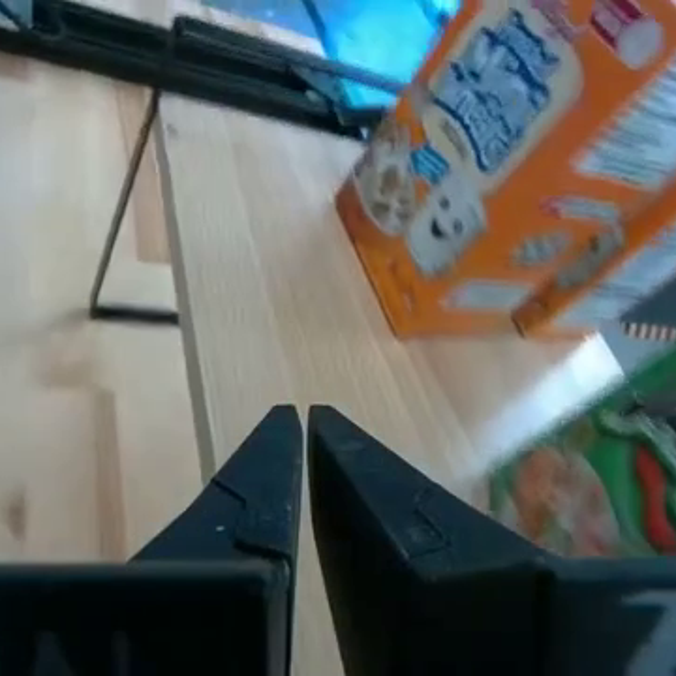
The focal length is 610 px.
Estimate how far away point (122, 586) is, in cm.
3.4
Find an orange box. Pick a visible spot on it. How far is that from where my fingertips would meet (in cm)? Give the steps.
Where the fingertips would meet: pixel (317, 439), depth ≈ 10.9 cm
Orange box: pixel (571, 96), depth ≈ 15.7 cm
Forward = object depth - fingertip depth = 15.7 - 10.9 = 4.8 cm
Right of the fingertips ≈ 7.1 cm
Down from the fingertips ≈ -8.0 cm
Distance = sqrt(forward^2 + right^2 + down^2) = sqrt(4.8^2 + 7.1^2 + (-8.0)^2) = 11.7 cm
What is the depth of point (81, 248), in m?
0.381
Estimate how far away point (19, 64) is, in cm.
46.9
